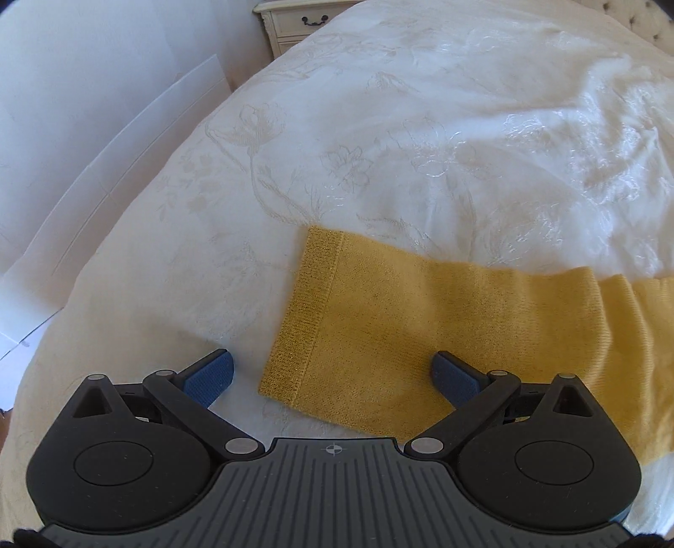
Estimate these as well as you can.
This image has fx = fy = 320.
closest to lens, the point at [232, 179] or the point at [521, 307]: The point at [521, 307]
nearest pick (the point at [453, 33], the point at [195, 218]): The point at [195, 218]
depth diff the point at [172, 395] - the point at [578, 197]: -9 cm
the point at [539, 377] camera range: 12 cm
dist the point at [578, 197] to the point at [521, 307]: 12 cm
